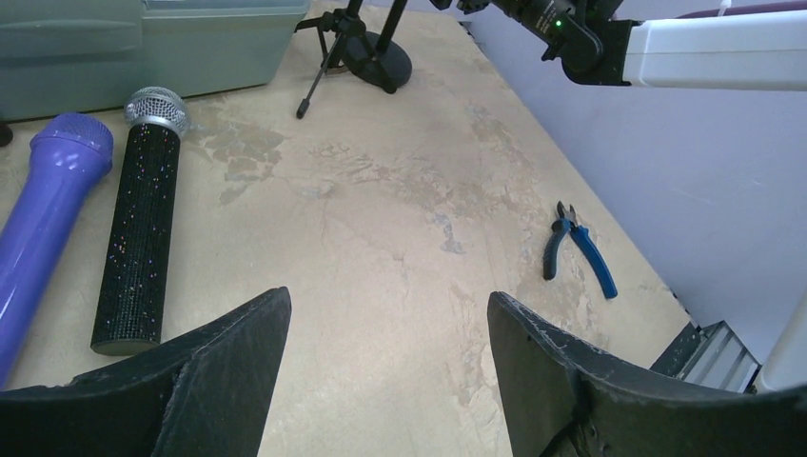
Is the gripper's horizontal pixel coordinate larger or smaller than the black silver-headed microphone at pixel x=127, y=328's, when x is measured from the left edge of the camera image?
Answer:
Larger
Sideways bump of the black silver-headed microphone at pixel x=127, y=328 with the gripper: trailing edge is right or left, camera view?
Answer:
Right
